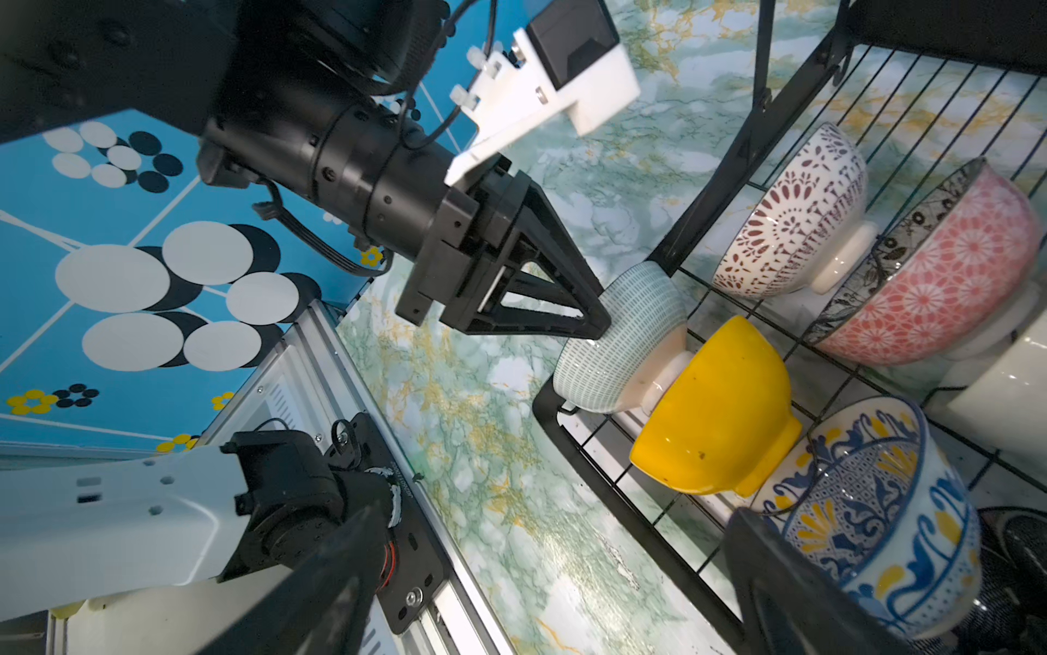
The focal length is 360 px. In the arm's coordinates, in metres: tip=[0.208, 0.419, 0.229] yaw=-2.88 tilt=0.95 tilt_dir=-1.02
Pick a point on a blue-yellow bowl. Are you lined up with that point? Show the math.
Blue-yellow bowl: pixel (872, 499)
Where the gripper would land if it went straight down: (650, 513)
Gap right in the image ≈ 0.127 m
Gap up in the image ≈ 0.010 m
Image right, in the arm's axes = (cos(yaw), sin(yaw)) = (cos(-2.88), sin(-2.88)) = (-0.966, -0.259)
Image up, in the arm's axes = (-sin(yaw), cos(yaw)) = (0.259, -0.966)
Move = gap right * image right + gap up * image up = 0.127 * (-0.966, -0.259) + 0.010 * (0.259, -0.966) = (-0.120, -0.043) m
Goal = tip + move = (0.208, 0.419) + (-0.120, -0.043) = (0.088, 0.376) m
Length of the move = sqrt((-0.120)^2 + (-0.043)^2) = 0.127 m
Lined up (within 0.02 m)? 0.127 >= 0.02, so no
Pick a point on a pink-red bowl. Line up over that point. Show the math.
Pink-red bowl: pixel (940, 266)
Where the gripper would land if it went straight down: (650, 513)
Gap right in the image ≈ 0.155 m
Gap up in the image ≈ 0.098 m
Image right, in the arm's axes = (cos(yaw), sin(yaw)) = (cos(-2.88), sin(-2.88)) = (-0.966, -0.259)
Image up, in the arm's axes = (-sin(yaw), cos(yaw)) = (0.259, -0.966)
Move = gap right * image right + gap up * image up = 0.155 * (-0.966, -0.259) + 0.098 * (0.259, -0.966) = (-0.124, -0.135) m
Goal = tip + move = (0.208, 0.419) + (-0.124, -0.135) = (0.084, 0.284) m
Length of the move = sqrt((-0.124)^2 + (-0.135)^2) = 0.183 m
Lined up before moving (within 0.02 m)? 0.183 >= 0.02, so no
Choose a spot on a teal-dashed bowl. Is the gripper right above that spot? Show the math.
Teal-dashed bowl: pixel (624, 333)
Where the gripper would land if it went straight down: (650, 513)
Gap right in the image ≈ 0.008 m (as if seen from straight overhead; perspective puts the point's pixel left of the landing spot)
Gap up in the image ≈ 0.093 m
Image right, in the arm's axes = (cos(yaw), sin(yaw)) = (cos(-2.88), sin(-2.88)) = (-0.966, -0.259)
Image up, in the arm's axes = (-sin(yaw), cos(yaw)) = (0.259, -0.966)
Move = gap right * image right + gap up * image up = 0.008 * (-0.966, -0.259) + 0.093 * (0.259, -0.966) = (0.016, -0.092) m
Goal = tip + move = (0.208, 0.419) + (0.016, -0.092) = (0.224, 0.327) m
Length of the move = sqrt(0.016^2 + (-0.092)^2) = 0.093 m
Lined up (within 0.02 m)? 0.093 >= 0.02, so no
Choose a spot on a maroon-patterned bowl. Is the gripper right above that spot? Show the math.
Maroon-patterned bowl: pixel (805, 216)
Where the gripper would land if it went straight down: (650, 513)
Gap right in the image ≈ 0.112 m
Gap up in the image ≈ 0.142 m
Image right, in the arm's axes = (cos(yaw), sin(yaw)) = (cos(-2.88), sin(-2.88)) = (-0.966, -0.259)
Image up, in the arm's axes = (-sin(yaw), cos(yaw)) = (0.259, -0.966)
Move = gap right * image right + gap up * image up = 0.112 * (-0.966, -0.259) + 0.142 * (0.259, -0.966) = (-0.071, -0.166) m
Goal = tip + move = (0.208, 0.419) + (-0.071, -0.166) = (0.137, 0.253) m
Length of the move = sqrt((-0.071)^2 + (-0.166)^2) = 0.181 m
Lined up (within 0.02 m)? 0.181 >= 0.02, so no
